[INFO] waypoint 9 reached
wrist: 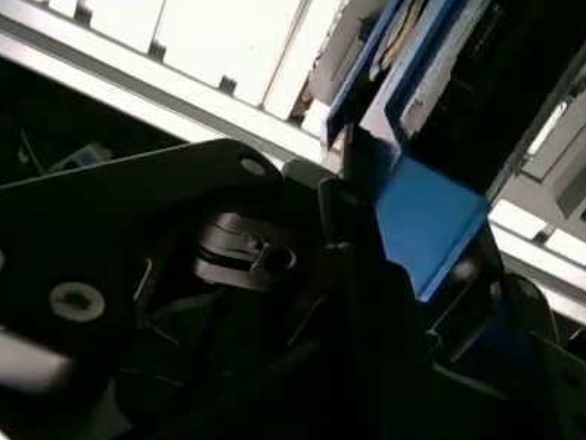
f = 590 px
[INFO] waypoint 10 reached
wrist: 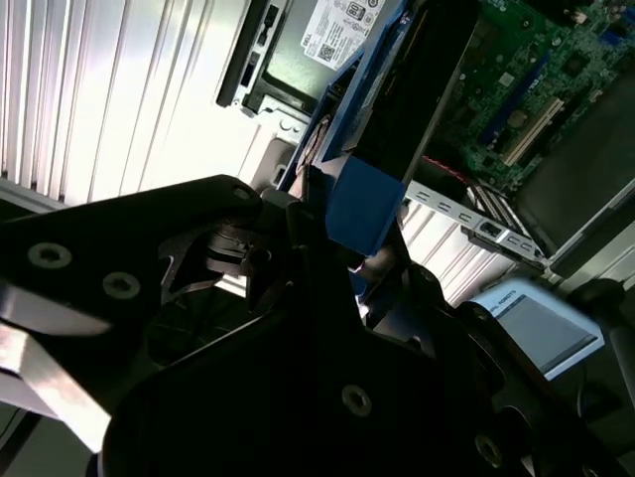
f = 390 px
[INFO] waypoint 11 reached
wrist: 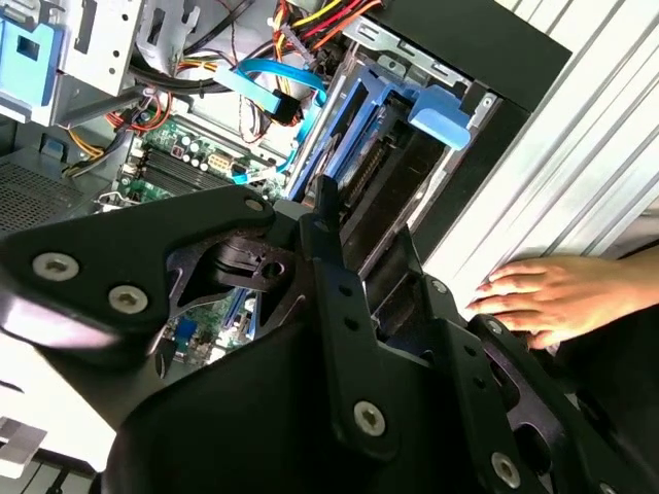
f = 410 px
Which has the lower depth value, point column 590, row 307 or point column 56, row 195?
Point column 56, row 195 is in front.
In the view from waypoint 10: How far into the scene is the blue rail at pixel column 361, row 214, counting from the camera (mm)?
Maybe 130 millimetres.
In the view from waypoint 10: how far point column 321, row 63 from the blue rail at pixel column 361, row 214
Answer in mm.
I get 211 millimetres.
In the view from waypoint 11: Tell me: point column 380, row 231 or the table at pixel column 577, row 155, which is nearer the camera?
Point column 380, row 231, it seems.
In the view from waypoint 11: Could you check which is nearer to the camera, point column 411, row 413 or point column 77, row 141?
Point column 411, row 413 is in front.
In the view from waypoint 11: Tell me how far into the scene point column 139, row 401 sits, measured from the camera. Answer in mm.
The camera is 64 millimetres from point column 139, row 401.
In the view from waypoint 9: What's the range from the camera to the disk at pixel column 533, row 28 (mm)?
Roughly 119 millimetres from the viewpoint.
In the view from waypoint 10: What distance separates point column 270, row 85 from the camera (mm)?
The camera is 306 millimetres from point column 270, row 85.
